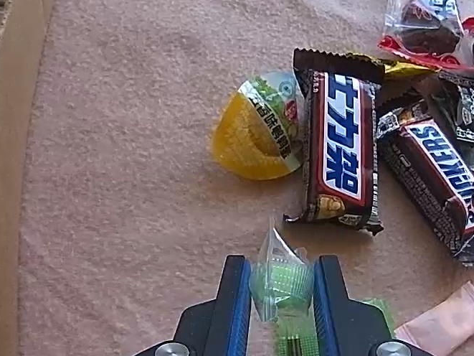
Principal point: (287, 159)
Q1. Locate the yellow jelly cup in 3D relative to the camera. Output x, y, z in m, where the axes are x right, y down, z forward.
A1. (-0.012, -0.010, 0.172)

